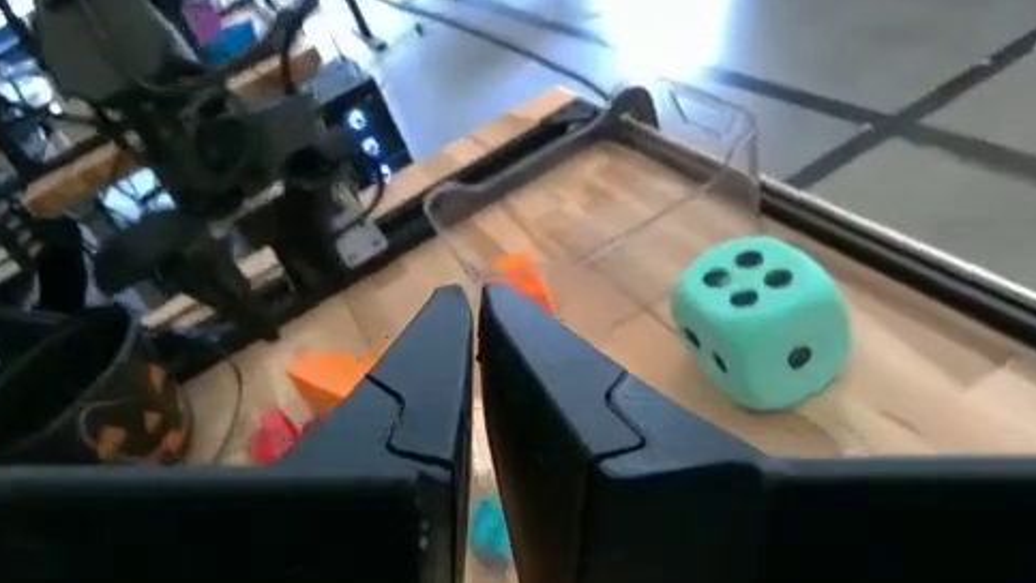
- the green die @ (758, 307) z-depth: 42.0cm
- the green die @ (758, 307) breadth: 10.0cm
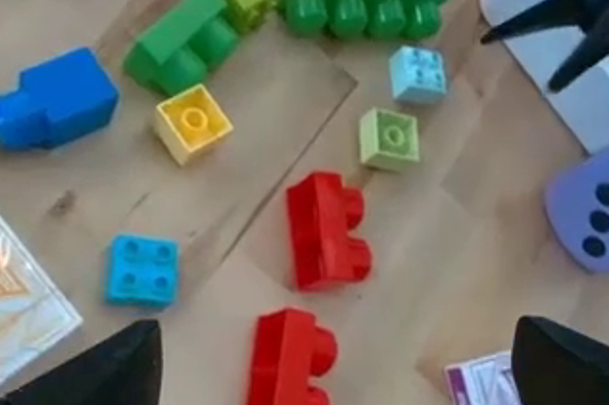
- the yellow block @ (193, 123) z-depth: 35.1cm
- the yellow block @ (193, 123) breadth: 3.7cm
